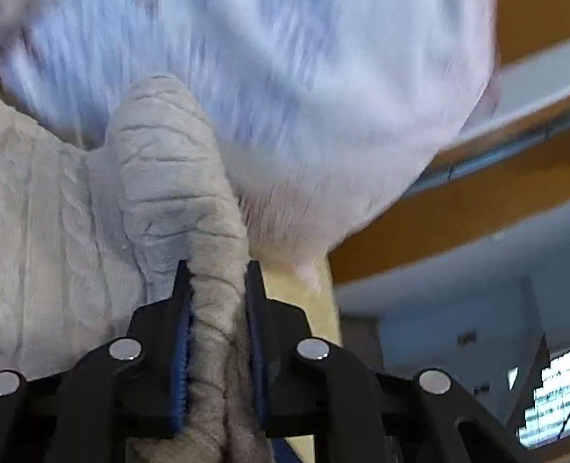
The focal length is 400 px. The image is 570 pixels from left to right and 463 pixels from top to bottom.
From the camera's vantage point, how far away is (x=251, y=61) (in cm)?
21.0

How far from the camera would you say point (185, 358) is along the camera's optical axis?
0.083m

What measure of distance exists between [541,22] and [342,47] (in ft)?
1.335

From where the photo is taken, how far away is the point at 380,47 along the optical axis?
25.1 centimetres

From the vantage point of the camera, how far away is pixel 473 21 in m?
0.306

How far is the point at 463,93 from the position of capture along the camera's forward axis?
14.56 inches

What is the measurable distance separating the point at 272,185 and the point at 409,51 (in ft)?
0.482

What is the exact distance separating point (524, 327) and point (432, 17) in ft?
16.156

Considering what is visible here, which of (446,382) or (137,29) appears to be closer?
(446,382)

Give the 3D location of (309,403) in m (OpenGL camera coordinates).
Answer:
(0.006, -0.034, -0.074)

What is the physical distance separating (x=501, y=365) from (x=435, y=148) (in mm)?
4809

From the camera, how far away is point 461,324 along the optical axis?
4422mm

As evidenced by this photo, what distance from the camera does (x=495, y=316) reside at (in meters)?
4.273

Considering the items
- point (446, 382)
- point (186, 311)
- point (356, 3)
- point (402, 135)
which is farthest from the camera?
point (402, 135)

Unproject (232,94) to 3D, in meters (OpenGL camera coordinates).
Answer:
(-0.030, 0.080, -0.221)

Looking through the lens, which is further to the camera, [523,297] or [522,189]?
[523,297]

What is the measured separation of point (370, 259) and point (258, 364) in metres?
1.628

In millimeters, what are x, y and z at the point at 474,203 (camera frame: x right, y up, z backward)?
(796, 93, -1534)

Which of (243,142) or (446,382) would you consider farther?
(243,142)

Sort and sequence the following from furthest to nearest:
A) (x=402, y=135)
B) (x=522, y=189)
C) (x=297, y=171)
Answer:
(x=522, y=189)
(x=402, y=135)
(x=297, y=171)

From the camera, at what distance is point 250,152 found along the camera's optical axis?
0.846 feet

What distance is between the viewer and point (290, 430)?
2.88 inches

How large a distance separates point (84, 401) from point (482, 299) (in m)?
4.772
